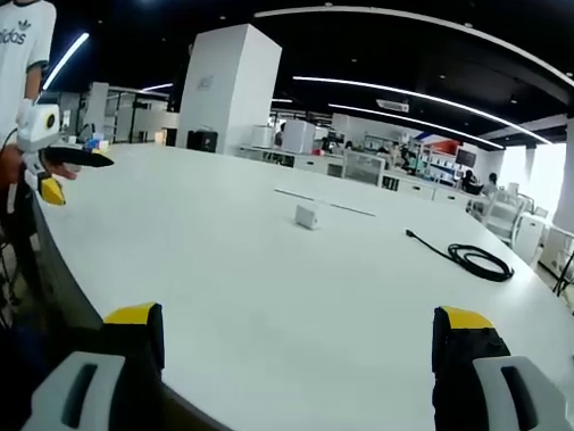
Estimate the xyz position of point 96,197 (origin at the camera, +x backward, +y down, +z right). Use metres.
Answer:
(-0.395, -0.034, -0.411)

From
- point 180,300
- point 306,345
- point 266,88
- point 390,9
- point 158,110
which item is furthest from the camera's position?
point 158,110

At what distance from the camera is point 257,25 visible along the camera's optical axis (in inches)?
109.36

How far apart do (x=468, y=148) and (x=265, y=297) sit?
22.753ft

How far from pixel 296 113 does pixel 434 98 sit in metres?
3.256

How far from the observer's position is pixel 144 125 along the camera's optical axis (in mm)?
5851

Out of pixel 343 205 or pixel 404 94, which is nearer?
pixel 343 205

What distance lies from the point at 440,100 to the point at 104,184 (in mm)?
5583

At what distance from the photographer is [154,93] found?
5683 millimetres

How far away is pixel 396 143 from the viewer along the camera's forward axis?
513.0cm

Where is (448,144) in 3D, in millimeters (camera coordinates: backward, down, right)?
(-4931, -1765, 4093)

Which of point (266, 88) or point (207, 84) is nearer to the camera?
point (207, 84)

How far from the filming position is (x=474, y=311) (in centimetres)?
22.0

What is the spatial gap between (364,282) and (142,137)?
748.0 cm

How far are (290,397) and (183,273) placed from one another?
171 millimetres

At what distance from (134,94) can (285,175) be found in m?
7.085

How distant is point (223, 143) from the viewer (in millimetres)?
3087

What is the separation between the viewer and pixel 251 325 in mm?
187

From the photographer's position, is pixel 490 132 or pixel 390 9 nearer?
pixel 390 9

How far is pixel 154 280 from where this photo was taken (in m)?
0.215

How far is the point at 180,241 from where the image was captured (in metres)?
0.306

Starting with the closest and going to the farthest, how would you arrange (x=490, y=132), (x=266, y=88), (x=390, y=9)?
(x=390, y=9), (x=266, y=88), (x=490, y=132)

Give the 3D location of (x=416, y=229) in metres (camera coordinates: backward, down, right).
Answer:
(-0.542, 0.037, 0.324)
